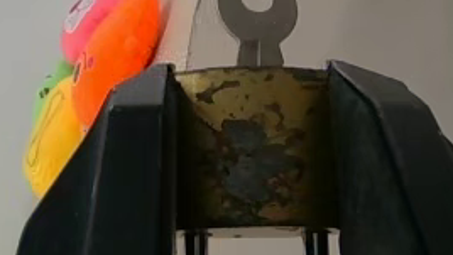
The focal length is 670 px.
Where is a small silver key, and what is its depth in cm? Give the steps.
Position in the image: (259, 32)
Edge pixels: (222, 18), (296, 18)
Size in the image = 296 - 222 = 74 px
Physical size ≈ 1.2 cm
Depth = focal length × physical size / size in the image = 670 × 1.2 / 74 = 10.9 cm
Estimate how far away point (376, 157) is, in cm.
7.4
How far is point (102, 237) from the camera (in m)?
0.06
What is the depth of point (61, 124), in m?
0.52
